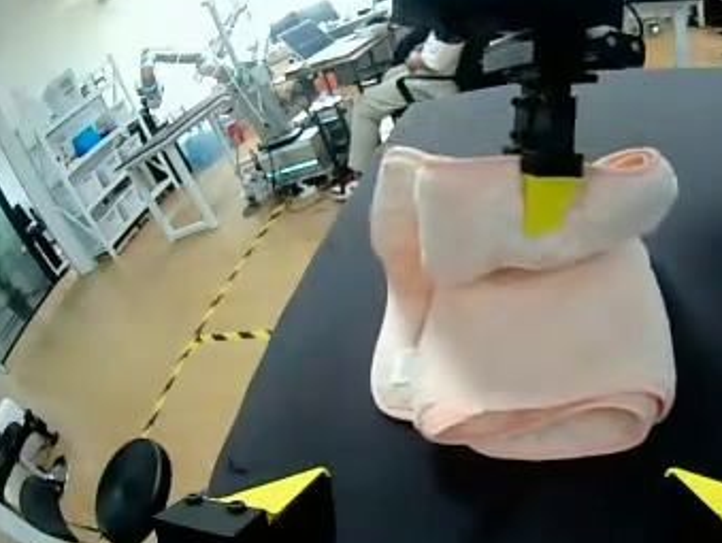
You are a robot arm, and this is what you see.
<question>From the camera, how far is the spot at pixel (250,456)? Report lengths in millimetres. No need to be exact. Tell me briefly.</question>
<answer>The spot at pixel (250,456) sits about 334 mm away.</answer>
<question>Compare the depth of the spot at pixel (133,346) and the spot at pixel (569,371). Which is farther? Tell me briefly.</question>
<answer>That would be the spot at pixel (133,346).</answer>
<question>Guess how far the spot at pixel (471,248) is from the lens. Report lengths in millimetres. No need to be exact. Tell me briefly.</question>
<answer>The depth is 242 mm.</answer>
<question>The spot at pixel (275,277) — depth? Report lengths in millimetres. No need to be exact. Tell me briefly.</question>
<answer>Maybe 1999 mm.</answer>
